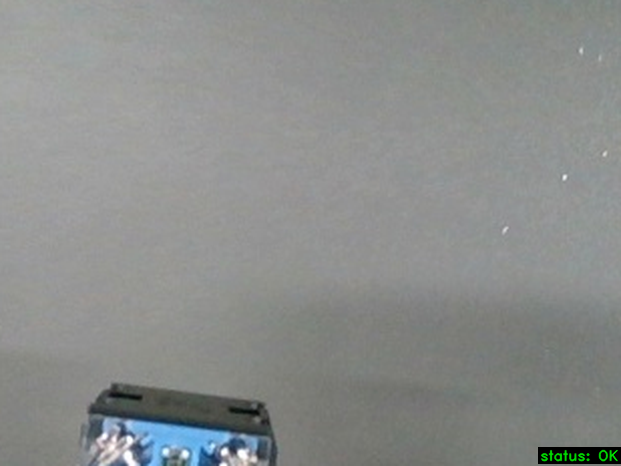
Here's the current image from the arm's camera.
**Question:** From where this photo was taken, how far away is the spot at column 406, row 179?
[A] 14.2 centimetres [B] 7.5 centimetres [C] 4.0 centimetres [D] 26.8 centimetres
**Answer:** [D]

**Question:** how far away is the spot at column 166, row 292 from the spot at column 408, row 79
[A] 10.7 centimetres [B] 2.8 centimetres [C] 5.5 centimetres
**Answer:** [A]

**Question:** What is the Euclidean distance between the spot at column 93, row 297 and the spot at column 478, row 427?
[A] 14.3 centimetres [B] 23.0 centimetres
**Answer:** [A]

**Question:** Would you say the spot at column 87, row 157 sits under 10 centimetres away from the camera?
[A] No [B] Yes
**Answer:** [A]

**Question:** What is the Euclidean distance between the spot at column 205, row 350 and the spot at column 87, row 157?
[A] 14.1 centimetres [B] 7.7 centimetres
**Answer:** [B]

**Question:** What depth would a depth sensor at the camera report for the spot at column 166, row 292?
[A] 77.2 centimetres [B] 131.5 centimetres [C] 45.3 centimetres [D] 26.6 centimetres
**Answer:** [D]

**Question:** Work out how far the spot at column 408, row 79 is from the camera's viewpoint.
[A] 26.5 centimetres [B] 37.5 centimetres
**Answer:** [A]

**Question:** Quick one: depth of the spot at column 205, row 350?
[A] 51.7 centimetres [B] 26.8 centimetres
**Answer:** [B]

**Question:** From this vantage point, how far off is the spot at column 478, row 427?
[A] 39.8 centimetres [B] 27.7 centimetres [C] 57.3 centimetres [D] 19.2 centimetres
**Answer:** [B]

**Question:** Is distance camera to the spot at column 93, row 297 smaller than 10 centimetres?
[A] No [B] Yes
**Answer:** [A]

